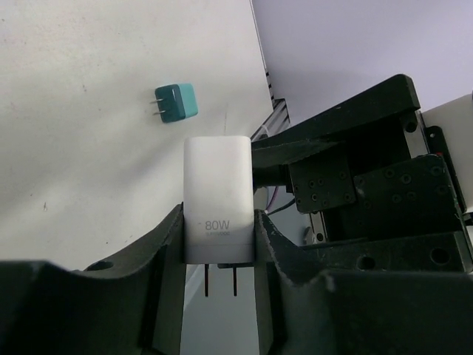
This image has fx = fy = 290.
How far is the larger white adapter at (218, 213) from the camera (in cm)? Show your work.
Actual size ~ 5.5 cm
Endpoints: (216, 137), (220, 262)
Size in pixels = sqrt((220 - 216)**2 + (262 - 137)**2) = 125 px
Depth = focal length * actual size / size in pixels = 290 * 5.5 / 125 = 12.8 cm
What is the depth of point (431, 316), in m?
0.030
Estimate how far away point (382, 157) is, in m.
0.170
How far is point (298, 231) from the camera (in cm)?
85.0
